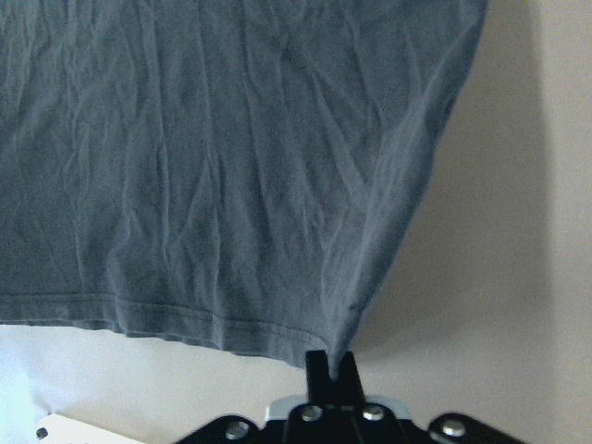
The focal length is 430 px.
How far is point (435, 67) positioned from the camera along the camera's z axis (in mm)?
185

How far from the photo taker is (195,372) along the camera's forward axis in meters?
0.289

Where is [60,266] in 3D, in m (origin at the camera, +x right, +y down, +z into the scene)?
(-0.180, 0.035, 0.325)

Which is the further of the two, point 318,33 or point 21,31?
point 21,31

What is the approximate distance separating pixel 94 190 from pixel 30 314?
5.33 inches

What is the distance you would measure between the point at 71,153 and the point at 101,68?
0.218 feet

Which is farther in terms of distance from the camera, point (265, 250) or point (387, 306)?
point (265, 250)

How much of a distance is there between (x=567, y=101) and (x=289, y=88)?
12.3 centimetres

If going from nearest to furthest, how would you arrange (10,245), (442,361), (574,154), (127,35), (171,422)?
(574,154), (442,361), (127,35), (171,422), (10,245)

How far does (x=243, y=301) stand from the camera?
0.810 feet

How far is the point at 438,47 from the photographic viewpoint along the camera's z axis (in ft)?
0.601

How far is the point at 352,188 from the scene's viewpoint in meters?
0.210

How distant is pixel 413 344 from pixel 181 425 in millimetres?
186

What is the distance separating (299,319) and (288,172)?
81 mm

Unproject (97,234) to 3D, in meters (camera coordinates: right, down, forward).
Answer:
(-0.138, 0.010, 0.297)

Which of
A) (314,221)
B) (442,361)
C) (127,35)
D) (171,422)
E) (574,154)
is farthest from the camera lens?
(171,422)

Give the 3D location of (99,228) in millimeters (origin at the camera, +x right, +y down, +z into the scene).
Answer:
(-136, 5, 295)

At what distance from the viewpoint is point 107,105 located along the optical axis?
280 millimetres

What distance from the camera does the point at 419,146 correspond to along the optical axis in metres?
0.182

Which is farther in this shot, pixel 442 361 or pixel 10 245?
pixel 10 245

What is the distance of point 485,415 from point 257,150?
17.0 centimetres

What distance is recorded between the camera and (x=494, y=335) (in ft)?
0.617

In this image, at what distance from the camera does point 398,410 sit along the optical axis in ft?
0.365
